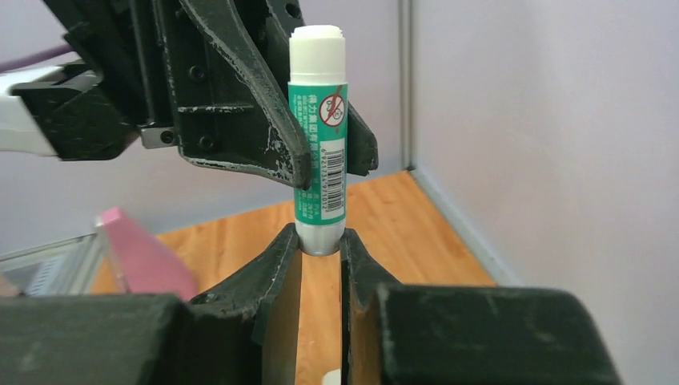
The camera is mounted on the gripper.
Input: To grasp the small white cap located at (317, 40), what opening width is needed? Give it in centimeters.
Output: 1.7
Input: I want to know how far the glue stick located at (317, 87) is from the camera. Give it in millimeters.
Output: 104
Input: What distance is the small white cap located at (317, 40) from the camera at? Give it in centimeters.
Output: 10.1
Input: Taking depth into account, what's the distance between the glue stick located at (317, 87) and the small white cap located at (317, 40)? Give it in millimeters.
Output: 13
